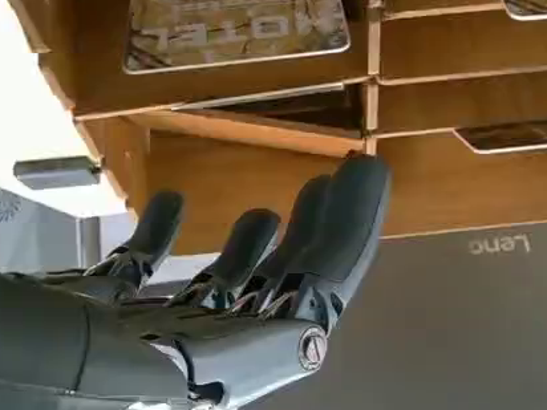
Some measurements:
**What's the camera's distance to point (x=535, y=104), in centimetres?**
21.2 cm

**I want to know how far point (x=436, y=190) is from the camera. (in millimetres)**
259 mm

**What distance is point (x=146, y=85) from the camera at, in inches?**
7.6 in

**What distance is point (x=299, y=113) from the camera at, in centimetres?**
21.9 cm

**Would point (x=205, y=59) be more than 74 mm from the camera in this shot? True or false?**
true

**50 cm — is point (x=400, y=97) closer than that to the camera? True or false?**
true

